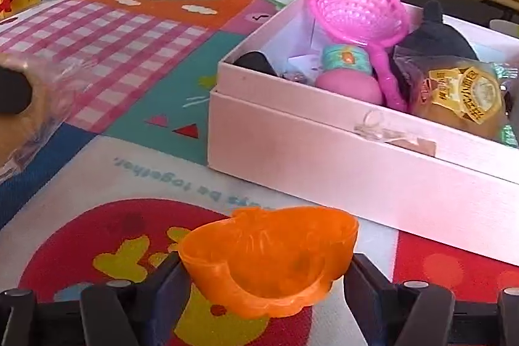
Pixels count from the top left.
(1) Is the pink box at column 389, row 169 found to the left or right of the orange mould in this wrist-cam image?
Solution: right
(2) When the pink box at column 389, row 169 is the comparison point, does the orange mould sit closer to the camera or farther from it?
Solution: closer
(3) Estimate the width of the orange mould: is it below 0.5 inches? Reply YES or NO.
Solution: NO
